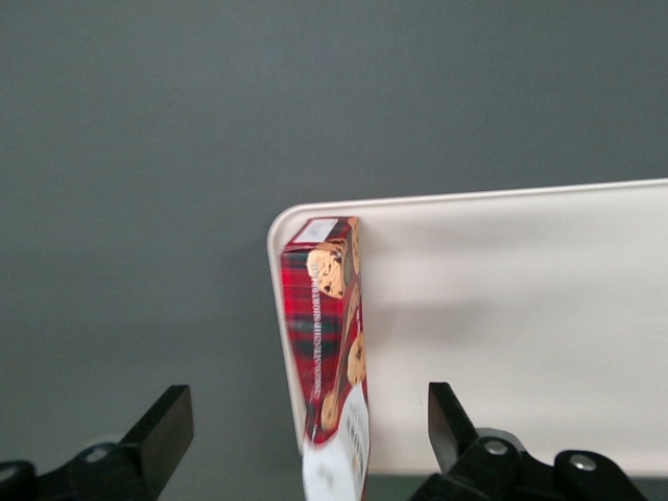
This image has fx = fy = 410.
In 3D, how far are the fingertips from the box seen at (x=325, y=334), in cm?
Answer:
approx 2.7 cm
